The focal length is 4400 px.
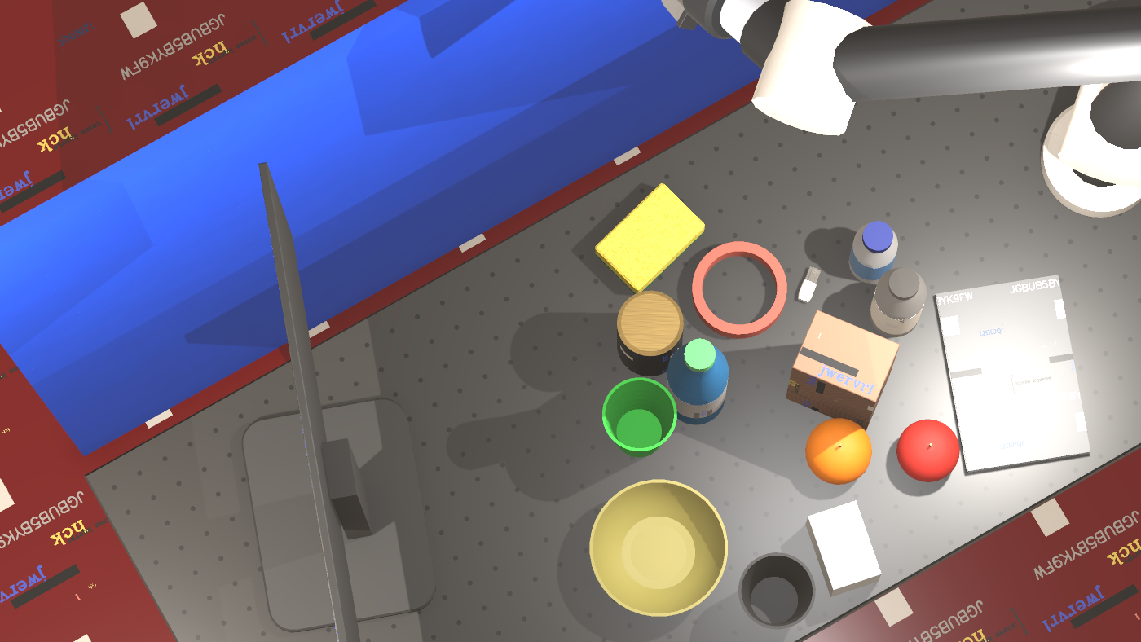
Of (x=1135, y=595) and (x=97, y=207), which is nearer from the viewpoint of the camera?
(x=97, y=207)

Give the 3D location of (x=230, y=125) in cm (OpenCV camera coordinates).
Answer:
(-32.7, -18.8, 423.0)

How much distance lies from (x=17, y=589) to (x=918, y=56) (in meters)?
1.656

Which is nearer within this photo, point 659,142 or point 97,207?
point 97,207

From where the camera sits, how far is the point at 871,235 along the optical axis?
4.355 m

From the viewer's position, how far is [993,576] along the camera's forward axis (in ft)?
17.076

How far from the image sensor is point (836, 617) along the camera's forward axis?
4.411m

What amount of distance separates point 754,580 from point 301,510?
1.512 feet

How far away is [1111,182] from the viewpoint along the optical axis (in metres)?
4.363

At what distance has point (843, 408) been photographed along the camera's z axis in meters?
4.376

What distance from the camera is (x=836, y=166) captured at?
449.9 centimetres

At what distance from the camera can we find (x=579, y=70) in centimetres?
479.1

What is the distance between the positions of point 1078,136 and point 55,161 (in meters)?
1.509

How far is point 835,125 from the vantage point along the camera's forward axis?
404.3cm

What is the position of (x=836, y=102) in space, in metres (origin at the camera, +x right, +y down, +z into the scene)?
(0.243, -0.200, 4.025)

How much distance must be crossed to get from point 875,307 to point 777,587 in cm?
29.8

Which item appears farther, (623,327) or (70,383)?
(70,383)
